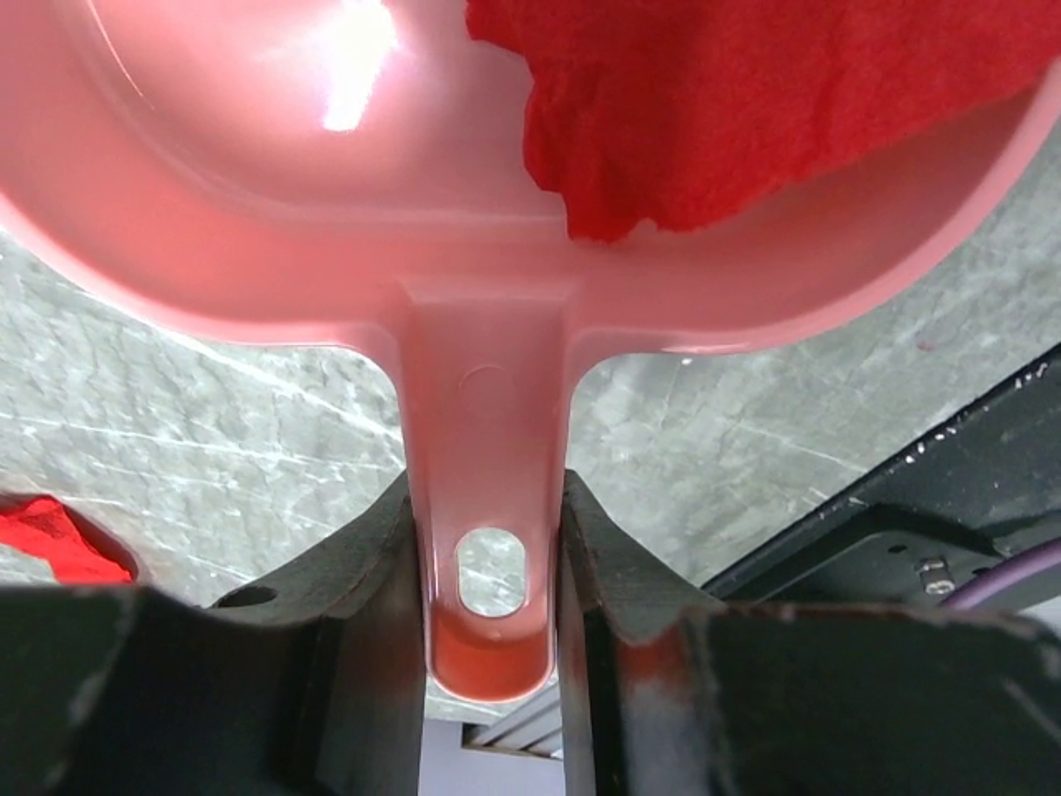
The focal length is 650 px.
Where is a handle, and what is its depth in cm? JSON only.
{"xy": [484, 385], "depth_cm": 9.7}
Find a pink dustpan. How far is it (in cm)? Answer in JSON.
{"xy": [249, 169], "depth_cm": 10.7}
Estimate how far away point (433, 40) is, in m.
0.100
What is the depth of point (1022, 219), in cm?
13.3
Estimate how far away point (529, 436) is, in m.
0.102
